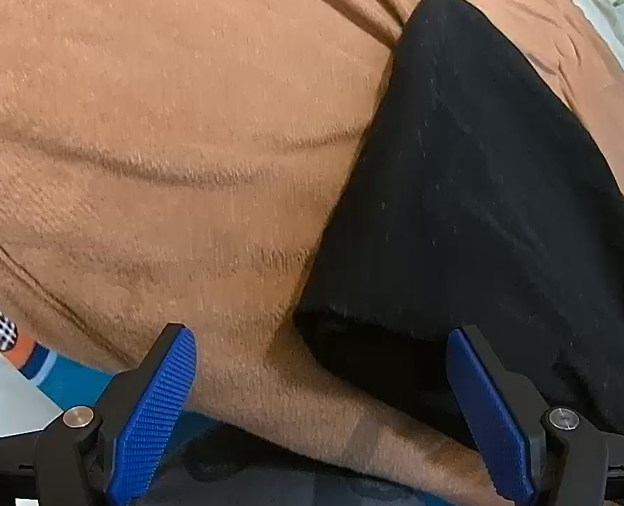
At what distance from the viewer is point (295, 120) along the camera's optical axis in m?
0.16

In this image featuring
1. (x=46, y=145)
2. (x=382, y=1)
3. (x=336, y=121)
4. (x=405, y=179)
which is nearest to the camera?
(x=46, y=145)

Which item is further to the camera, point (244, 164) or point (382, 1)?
point (382, 1)

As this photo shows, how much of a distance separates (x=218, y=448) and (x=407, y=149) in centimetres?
14.1

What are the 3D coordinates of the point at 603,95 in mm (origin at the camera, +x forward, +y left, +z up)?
(507, -439, 225)

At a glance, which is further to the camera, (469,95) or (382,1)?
(382,1)

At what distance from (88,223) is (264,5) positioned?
0.14 m

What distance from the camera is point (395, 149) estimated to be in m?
0.15

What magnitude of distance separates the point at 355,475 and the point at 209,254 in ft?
0.35

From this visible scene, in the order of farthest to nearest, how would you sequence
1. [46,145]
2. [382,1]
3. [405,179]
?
[382,1] > [405,179] > [46,145]

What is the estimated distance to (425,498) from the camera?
0.18 meters

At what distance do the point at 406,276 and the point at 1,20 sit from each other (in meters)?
0.16

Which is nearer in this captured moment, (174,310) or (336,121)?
(174,310)

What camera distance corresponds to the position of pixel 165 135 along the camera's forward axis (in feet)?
0.42

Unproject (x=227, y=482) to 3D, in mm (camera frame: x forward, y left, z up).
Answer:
(153, 34, -93)

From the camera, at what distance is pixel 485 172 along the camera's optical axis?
171 millimetres

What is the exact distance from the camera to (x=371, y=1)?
0.23 m

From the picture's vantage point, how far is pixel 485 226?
15.2cm

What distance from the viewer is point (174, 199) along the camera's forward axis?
0.410 feet

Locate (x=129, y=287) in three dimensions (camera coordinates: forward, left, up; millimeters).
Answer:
(113, 51, -10)

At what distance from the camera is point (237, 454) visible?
0.16m

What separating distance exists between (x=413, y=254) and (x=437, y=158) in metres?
0.05

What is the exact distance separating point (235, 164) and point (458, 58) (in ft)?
0.48
